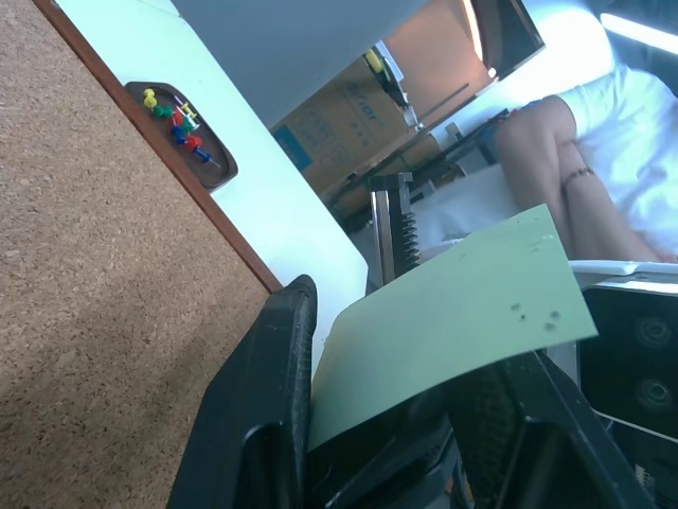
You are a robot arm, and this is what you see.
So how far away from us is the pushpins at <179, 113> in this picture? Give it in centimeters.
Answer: 31.5
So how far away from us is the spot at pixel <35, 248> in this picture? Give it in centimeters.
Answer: 14.8
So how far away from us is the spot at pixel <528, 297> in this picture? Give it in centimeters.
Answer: 6.1
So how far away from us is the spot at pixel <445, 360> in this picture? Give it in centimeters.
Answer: 6.2
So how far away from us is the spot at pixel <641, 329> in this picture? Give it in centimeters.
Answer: 10.7
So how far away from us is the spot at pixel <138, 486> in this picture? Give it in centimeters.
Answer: 13.3
